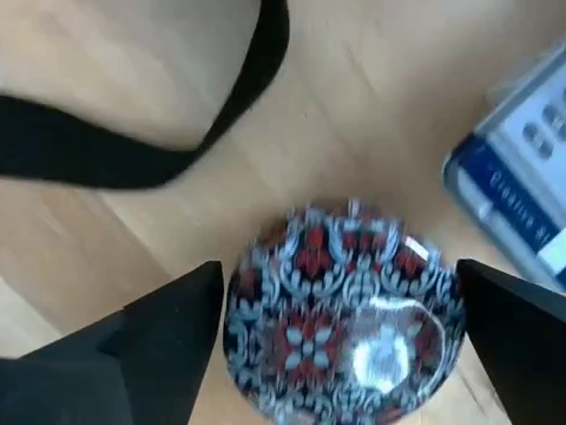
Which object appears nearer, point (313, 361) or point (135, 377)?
point (135, 377)

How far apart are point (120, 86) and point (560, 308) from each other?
0.12 metres

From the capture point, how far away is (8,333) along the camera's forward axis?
0.13 meters

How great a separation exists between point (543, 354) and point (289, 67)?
9.0cm

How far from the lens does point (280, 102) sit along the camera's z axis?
10.9cm

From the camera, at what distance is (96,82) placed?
4.13 inches

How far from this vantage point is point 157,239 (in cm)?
11.9

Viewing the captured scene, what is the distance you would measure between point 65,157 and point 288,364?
83 mm

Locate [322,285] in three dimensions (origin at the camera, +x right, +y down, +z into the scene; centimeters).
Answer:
(0.9, 1.6, 8.2)

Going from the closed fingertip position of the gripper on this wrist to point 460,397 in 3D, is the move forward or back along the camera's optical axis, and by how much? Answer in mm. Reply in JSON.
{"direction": "forward", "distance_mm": 34}

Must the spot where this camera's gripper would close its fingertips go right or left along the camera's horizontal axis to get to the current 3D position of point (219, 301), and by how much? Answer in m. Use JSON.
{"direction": "left", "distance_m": 0.034}

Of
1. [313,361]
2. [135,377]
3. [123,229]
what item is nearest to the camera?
[135,377]

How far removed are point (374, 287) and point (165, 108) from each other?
7.3 centimetres

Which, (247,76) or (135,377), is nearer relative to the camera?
(135,377)

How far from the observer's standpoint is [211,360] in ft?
0.43

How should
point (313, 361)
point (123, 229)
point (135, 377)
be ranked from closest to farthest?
point (135, 377)
point (313, 361)
point (123, 229)

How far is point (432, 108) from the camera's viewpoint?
0.11 metres

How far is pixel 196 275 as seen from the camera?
0.308ft

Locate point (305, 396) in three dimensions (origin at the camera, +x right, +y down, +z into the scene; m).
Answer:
(0.005, 0.042, 0.087)

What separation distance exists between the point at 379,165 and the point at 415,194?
15mm

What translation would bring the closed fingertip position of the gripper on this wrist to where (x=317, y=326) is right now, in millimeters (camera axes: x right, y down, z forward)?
(-10, 6, -25)

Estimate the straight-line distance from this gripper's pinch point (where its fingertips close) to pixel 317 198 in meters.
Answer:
0.03

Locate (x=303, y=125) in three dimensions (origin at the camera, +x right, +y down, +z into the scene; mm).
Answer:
(6, -25, 110)

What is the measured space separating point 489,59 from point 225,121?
7.8 cm

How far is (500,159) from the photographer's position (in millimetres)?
91

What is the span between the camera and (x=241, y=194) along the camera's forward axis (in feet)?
0.38

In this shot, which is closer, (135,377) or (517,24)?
(135,377)
